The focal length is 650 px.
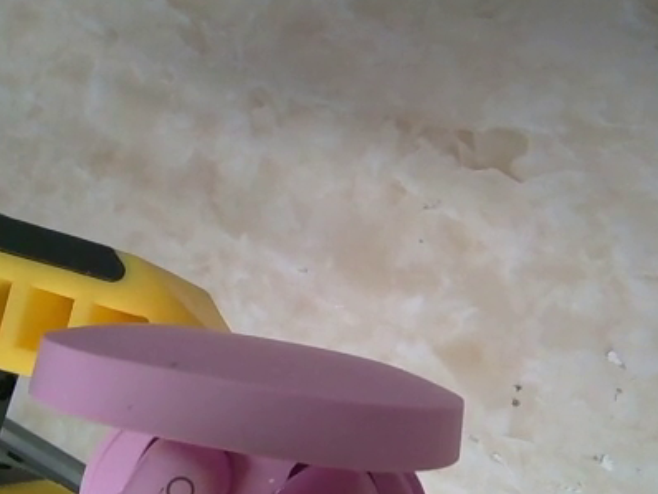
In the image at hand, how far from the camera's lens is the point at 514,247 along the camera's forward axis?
1.151 feet

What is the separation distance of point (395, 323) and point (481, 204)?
0.082 m

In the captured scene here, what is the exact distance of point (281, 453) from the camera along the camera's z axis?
0.075m

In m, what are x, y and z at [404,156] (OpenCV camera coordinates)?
(0.043, -0.052, 0.377)

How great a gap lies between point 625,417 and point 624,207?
109 millimetres

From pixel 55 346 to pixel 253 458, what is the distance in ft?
0.121

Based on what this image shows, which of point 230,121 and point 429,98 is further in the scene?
point 230,121

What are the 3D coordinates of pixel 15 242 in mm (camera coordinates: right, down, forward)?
(-55, -1, 117)

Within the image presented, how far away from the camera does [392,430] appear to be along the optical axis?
77 millimetres

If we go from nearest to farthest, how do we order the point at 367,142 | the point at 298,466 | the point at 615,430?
1. the point at 298,466
2. the point at 615,430
3. the point at 367,142

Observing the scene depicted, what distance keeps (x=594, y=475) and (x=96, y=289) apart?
296 millimetres

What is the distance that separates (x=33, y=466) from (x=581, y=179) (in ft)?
1.301

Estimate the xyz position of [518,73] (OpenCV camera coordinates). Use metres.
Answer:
(0.104, -0.095, 0.361)

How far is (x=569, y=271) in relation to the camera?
0.340m

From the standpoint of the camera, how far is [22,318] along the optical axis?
0.116 metres

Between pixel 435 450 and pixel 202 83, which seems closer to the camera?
pixel 435 450

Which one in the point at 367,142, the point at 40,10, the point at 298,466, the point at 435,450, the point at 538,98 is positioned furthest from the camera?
the point at 40,10

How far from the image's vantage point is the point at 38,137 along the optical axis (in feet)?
1.532

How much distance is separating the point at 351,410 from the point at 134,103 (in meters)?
0.407

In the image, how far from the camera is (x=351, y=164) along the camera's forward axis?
1.270 ft

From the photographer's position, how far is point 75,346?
0.083 m

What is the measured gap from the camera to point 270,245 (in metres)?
0.399

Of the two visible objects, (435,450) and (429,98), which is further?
(429,98)
